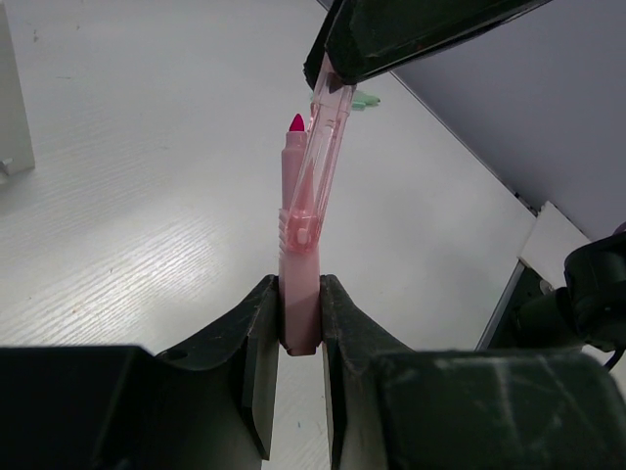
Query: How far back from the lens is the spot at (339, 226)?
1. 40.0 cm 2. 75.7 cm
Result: 1.
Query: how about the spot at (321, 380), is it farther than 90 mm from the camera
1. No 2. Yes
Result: 1.
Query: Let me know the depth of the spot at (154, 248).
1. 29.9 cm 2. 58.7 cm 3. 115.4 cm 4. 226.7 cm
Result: 1.
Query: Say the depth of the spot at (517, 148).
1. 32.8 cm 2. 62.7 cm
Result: 2.
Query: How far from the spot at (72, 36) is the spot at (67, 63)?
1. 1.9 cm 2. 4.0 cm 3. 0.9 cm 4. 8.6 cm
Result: 2.
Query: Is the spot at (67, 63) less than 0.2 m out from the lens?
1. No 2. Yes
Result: 1.
